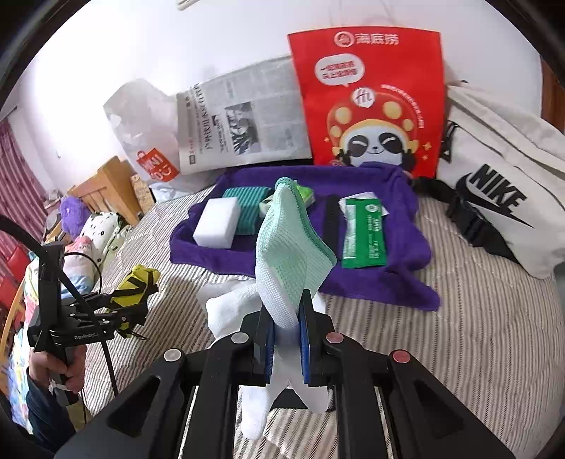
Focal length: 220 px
**Pixel 288,246 and pixel 132,249: distance in centimeters? Digits only.**
46.4

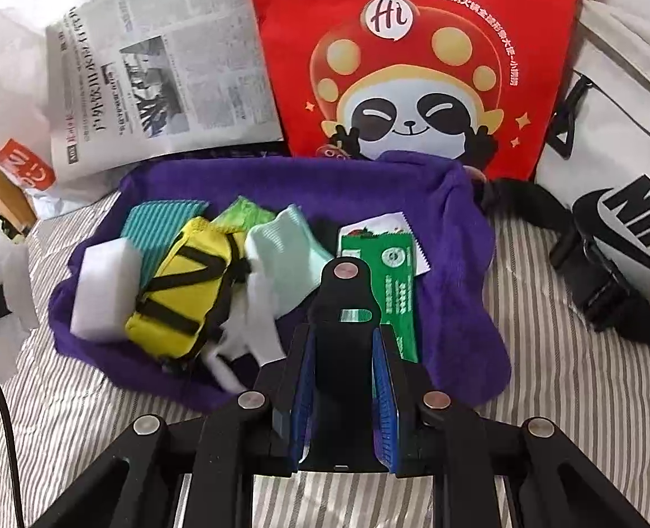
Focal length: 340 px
**Pixel 158,80 and pixel 452,25: distance in centimeters? Digits only.**
26.2

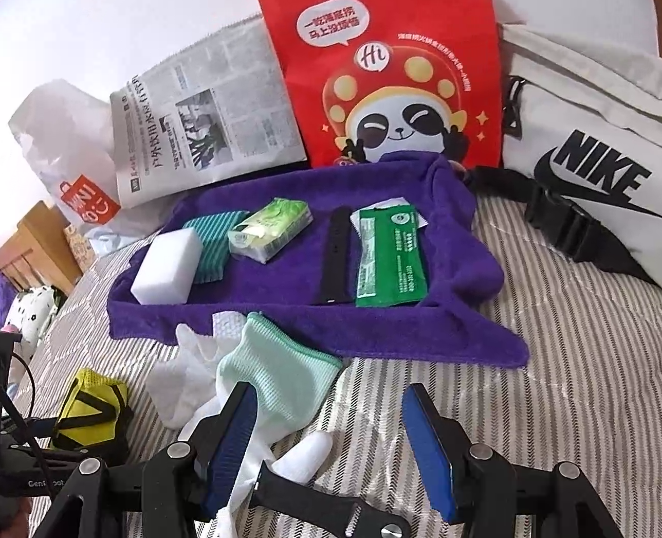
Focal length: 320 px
**Pixel 442,451 and pixel 228,48: distance in centimeters? Digits only.**
40.4

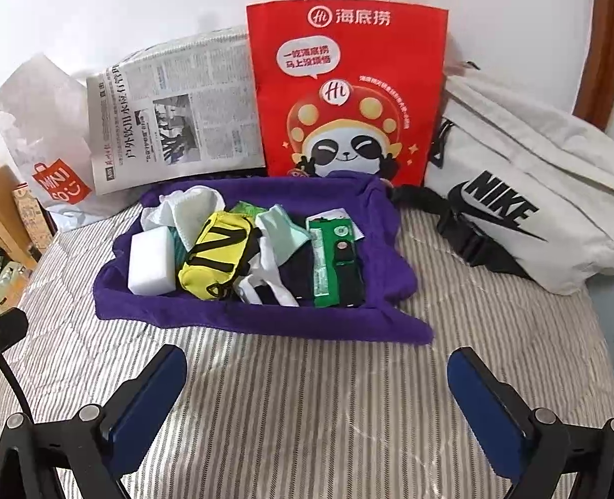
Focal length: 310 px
**Pixel 222,345 and pixel 301,6: distance in centimeters? Digits only.**
38.2

